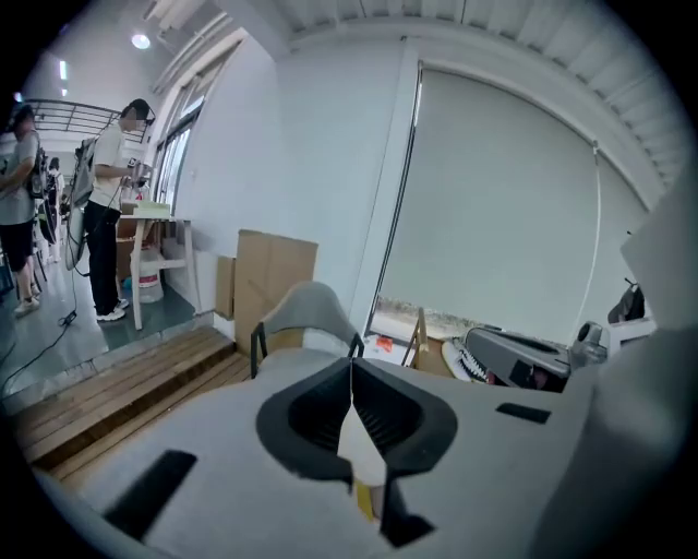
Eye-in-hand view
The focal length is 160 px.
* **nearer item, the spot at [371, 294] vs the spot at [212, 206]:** The spot at [371, 294].
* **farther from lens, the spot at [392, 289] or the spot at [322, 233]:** The spot at [392, 289].
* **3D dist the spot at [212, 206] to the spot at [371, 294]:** 1510 mm.
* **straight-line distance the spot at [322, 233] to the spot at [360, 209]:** 247 mm.
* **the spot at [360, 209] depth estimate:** 816 mm.
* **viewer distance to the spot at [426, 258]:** 958 mm.
